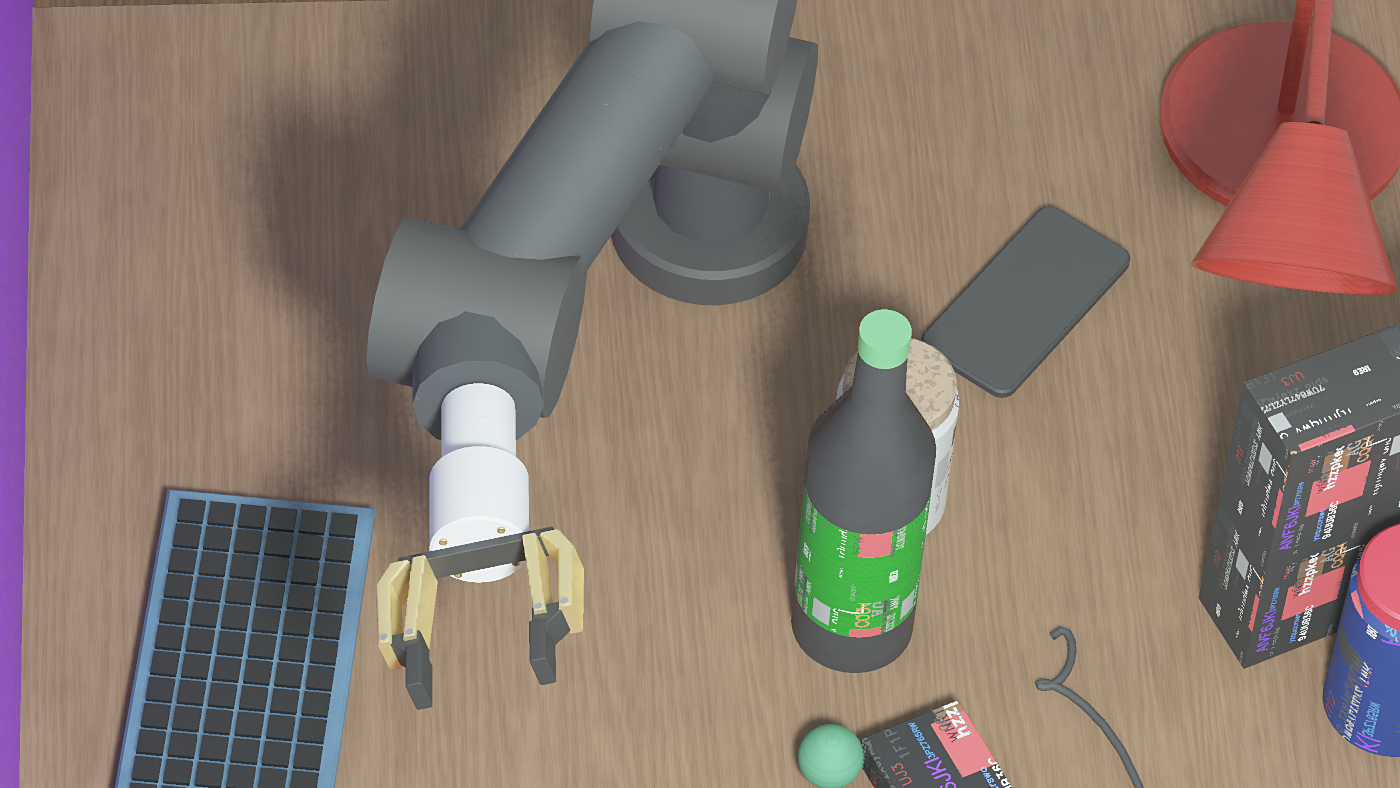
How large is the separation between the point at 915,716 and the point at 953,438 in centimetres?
17.3

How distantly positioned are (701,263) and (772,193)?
0.075m

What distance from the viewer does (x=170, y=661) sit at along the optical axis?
320.4 centimetres

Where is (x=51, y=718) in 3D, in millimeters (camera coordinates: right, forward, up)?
(-394, 3196, -197)

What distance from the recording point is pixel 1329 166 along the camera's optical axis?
3.102 m

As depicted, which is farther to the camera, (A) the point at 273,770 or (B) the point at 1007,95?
(B) the point at 1007,95

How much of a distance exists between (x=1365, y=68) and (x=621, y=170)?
0.662 metres

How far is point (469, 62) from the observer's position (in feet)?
11.531

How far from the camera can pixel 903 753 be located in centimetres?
317.2

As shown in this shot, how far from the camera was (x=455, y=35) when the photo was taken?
138.89 inches

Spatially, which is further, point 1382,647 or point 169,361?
point 169,361

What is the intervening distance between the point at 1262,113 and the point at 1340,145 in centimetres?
38.1

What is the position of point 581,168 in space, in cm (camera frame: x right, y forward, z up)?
(-6.9, 307.5, 13.2)

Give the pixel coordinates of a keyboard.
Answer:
(247,644)

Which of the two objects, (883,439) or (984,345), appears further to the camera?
(984,345)

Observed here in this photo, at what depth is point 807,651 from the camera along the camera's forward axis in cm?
324.2

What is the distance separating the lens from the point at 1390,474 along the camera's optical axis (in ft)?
10.307

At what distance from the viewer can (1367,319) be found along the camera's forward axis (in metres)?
3.417
